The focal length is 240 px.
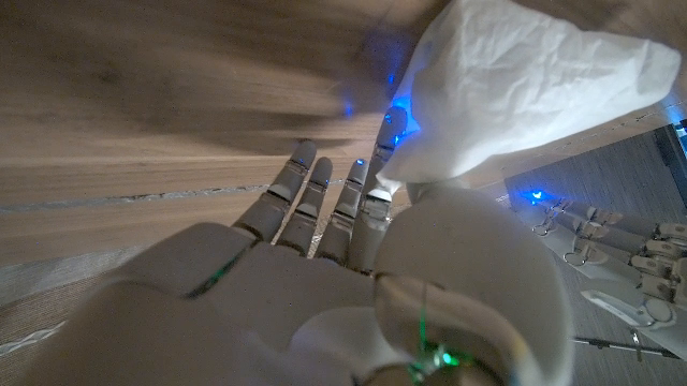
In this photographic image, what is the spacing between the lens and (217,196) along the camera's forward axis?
0.835 feet

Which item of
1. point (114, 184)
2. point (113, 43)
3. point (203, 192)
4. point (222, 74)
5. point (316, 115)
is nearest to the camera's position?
point (113, 43)

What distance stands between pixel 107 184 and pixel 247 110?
0.133 meters

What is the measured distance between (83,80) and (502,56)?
15.3cm

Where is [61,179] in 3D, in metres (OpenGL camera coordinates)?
(-0.181, 0.013, -0.152)

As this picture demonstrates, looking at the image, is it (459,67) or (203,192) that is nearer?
(459,67)

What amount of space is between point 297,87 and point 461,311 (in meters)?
0.107

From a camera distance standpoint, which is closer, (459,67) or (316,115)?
(459,67)

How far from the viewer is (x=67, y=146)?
0.120 meters

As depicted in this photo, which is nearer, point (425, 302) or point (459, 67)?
point (425, 302)

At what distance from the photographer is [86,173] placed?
0.494ft

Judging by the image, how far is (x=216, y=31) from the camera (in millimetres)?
79

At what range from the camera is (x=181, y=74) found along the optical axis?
0.093 metres

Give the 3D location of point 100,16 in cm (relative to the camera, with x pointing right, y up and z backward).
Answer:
(-7.0, 4.8, -6.8)

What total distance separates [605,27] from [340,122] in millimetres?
141

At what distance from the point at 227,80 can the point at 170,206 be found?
0.692 feet

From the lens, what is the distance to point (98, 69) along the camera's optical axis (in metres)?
0.083

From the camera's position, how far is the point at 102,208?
21.6 cm

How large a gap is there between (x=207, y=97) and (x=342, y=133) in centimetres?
8.8

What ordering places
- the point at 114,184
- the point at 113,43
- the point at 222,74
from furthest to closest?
the point at 114,184 > the point at 222,74 > the point at 113,43

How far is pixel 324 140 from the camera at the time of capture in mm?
178

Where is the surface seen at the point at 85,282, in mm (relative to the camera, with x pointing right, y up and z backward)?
(-400, -114, -367)

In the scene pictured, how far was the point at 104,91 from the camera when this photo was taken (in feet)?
0.305
